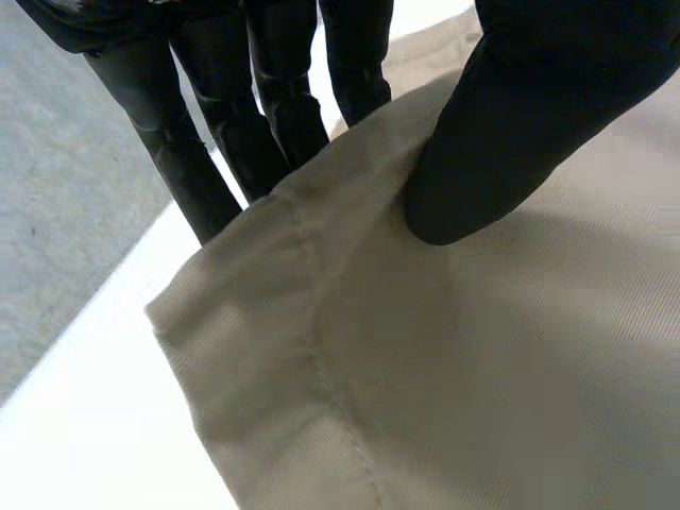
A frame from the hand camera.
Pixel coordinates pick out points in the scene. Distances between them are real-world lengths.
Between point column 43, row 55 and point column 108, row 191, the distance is 17 cm.
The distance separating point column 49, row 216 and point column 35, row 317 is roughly 13 cm.
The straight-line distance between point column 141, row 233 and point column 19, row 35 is 25 cm.
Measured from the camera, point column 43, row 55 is 48 cm away.
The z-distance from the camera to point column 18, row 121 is 47 cm.
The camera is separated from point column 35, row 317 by 51 cm.
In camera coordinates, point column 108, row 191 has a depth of 54 cm.
